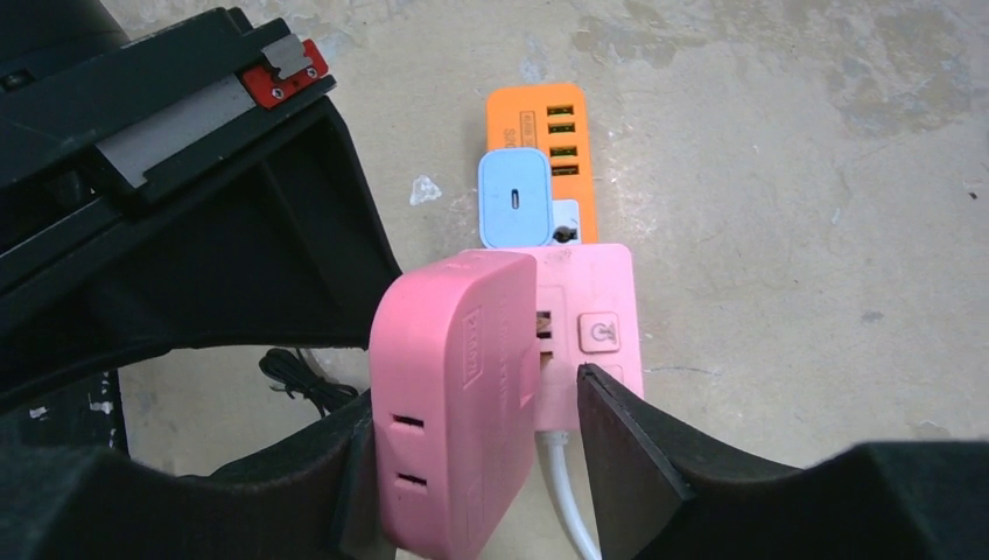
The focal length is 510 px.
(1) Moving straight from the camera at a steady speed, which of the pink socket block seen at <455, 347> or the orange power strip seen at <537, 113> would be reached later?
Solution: the orange power strip
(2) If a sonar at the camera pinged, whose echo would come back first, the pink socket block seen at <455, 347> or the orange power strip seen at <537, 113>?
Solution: the pink socket block
